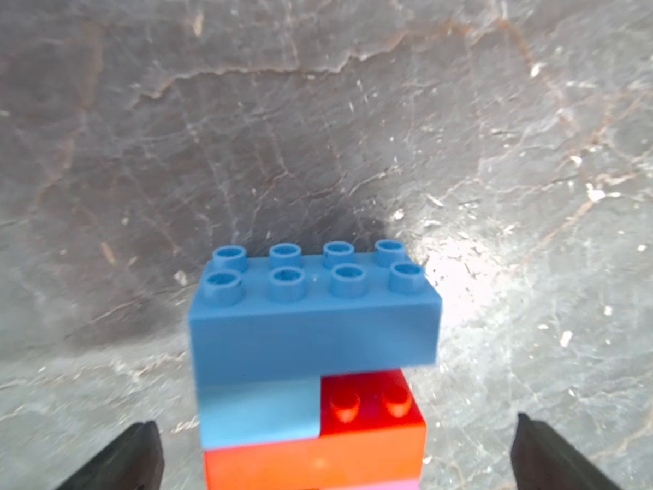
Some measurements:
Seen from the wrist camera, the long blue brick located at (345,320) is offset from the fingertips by 0.003 metres to the right.
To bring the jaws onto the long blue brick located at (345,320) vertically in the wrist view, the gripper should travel 0.032 metres up.
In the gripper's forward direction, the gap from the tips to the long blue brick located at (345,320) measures 0.009 metres.
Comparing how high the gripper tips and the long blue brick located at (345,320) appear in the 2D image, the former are lower.
